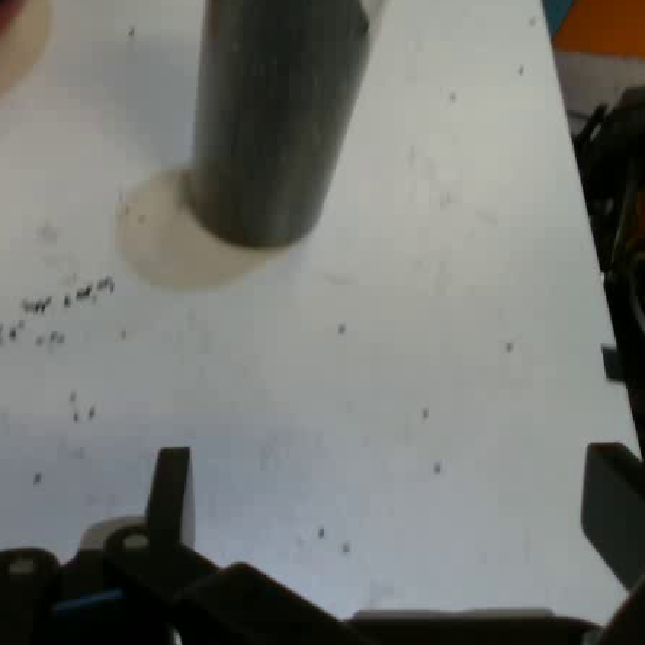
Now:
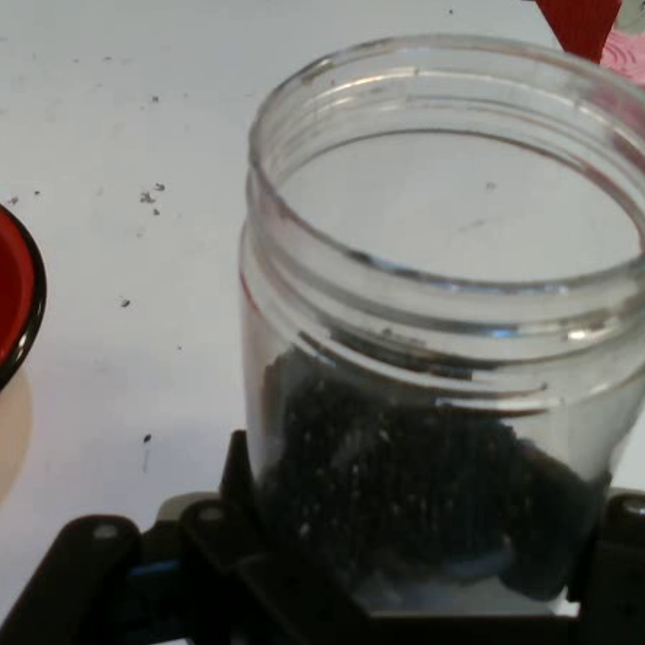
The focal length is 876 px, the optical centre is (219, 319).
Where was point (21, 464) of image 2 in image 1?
[45, 43]
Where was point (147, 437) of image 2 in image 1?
[130, 34]
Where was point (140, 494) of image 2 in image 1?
[126, 68]
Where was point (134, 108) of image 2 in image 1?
out of view
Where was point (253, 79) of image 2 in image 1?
out of view
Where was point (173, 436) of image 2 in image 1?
[148, 34]
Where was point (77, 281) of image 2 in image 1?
out of view
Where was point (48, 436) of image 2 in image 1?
[63, 27]
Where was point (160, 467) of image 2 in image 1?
[139, 52]
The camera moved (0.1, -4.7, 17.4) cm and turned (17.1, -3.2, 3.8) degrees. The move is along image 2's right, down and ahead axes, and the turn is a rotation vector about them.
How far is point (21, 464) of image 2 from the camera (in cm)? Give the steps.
In image 1: (45, 43)
Lens distortion: small
With the camera's turn undone = (45, 43) rotated by (-17.1, 3.2, -3.8) degrees = (94, 324)
Disparity in y = 324 - 464 = -140 px
Pixels from centre = 324 - 319 = 5 px
Depth = (focal length × move down - pixels from centre × move ahead) / disparity = (876 × (-4.7) - 5 × 17.4) / (-140) = (-4117.2 - 87) / (-140) = -4204.2 / (-140) = 30.0 cm
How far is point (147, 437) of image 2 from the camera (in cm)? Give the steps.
In image 1: (130, 34)
Lens distortion: small
With the camera's turn undone = (130, 34) rotated by (-17.1, 3.2, -3.8) degrees = (173, 310)
Disparity in y = 310 - 437 = -127 px
Pixels from centre = 310 - 319 = -9 px
Depth = (focal length × move down - pixels from centre × move ahead) / disparity = (876 × (-4.7) - (-9) × 17.4) / (-127) = (-4117.2 - (-156.6)) / (-127) = -3960.6 / (-127) = 31.2 cm
